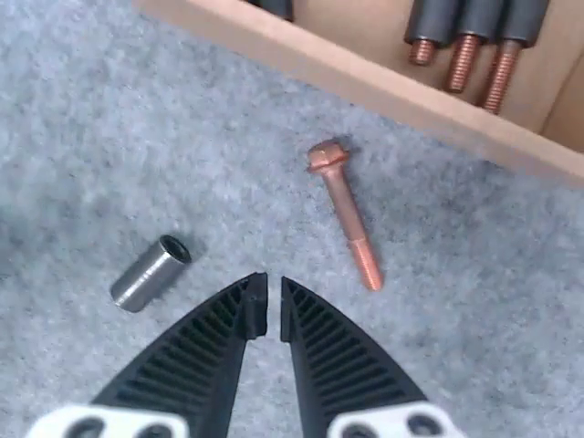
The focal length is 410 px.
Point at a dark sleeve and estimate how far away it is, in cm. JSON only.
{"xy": [151, 272], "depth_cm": 17.9}
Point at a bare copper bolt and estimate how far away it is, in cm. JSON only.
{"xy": [346, 214], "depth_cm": 18.6}
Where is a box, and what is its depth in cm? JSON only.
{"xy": [365, 82], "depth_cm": 11.9}
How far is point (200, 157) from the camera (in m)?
0.184
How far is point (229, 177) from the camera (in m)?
0.187
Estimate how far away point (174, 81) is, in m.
0.175
